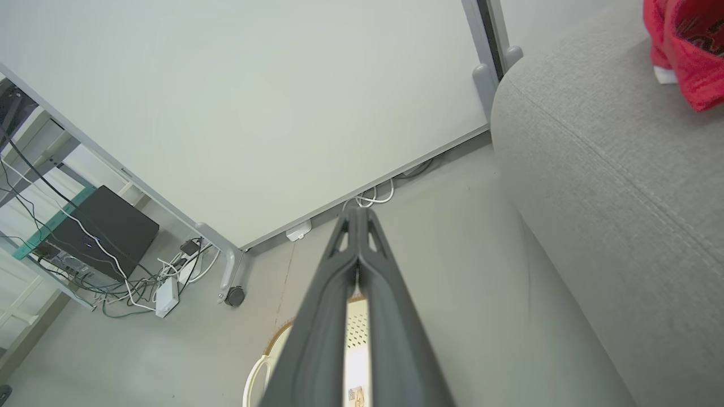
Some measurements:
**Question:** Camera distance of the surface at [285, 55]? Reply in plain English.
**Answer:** The distance between the lens and the surface at [285, 55] is 62.1 centimeters.

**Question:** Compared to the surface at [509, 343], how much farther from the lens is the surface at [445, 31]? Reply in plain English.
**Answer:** The depth gap between the surface at [509, 343] and the farther surface at [445, 31] is 14.9 centimeters.

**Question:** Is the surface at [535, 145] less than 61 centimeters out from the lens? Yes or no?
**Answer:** Yes

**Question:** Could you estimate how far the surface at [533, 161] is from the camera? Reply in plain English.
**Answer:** The surface at [533, 161] appears at a camera distance of 31.8 centimeters.

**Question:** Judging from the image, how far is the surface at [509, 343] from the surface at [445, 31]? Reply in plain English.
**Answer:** The real-world distance between the surface at [509, 343] and the surface at [445, 31] is approximately 64.2 centimeters.

